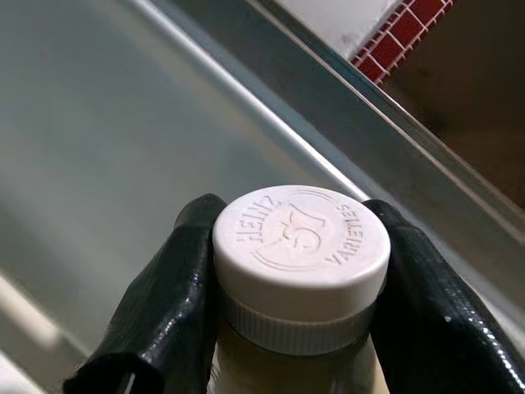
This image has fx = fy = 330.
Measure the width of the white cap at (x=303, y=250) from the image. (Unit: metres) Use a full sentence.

In reality, the white cap at (x=303, y=250) is 0.03 m wide.

